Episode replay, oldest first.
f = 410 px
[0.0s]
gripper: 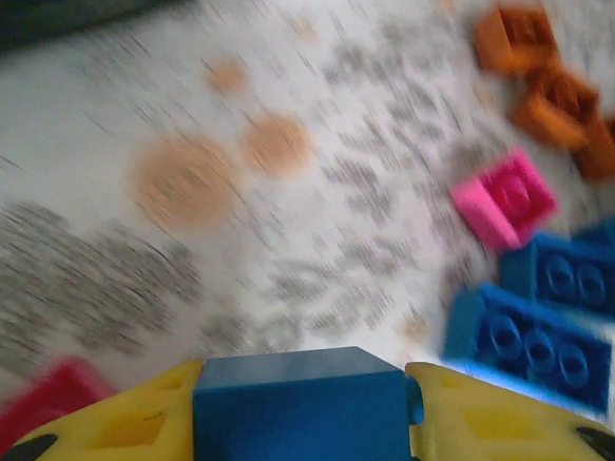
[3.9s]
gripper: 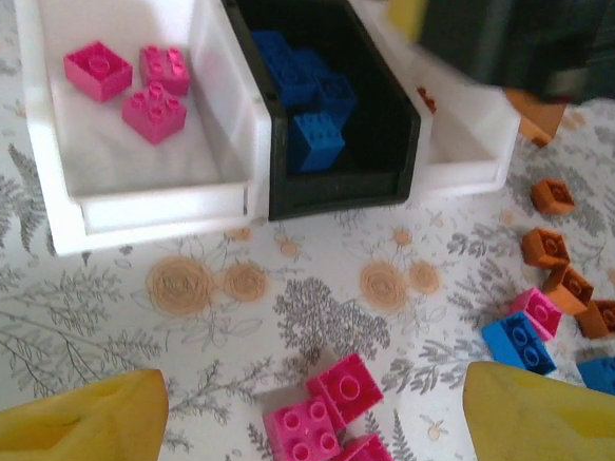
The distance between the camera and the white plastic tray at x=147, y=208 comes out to 8.9in.
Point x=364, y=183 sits 11.8in from the camera.
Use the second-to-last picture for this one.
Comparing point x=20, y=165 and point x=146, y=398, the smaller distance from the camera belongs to point x=146, y=398.
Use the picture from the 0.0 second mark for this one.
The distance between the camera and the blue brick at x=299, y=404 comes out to 2.9in.
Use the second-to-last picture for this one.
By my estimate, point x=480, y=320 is 6.3in from the camera.
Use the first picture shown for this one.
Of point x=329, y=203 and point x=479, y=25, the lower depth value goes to point x=329, y=203.
